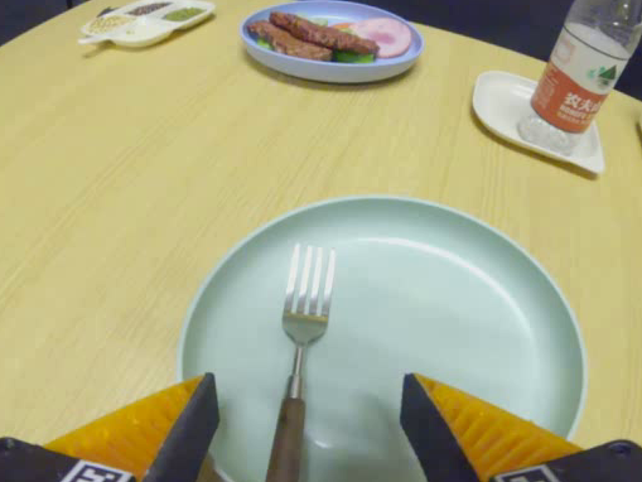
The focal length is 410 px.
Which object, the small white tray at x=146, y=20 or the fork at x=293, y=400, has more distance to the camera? The small white tray.
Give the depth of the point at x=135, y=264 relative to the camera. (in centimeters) The depth is 22.3 cm.
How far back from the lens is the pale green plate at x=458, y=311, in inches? I'd say 8.4 in.
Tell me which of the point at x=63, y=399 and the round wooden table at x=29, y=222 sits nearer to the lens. The point at x=63, y=399 is in front.
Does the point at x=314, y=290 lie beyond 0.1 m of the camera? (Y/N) Y
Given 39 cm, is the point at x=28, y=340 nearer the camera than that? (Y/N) Y
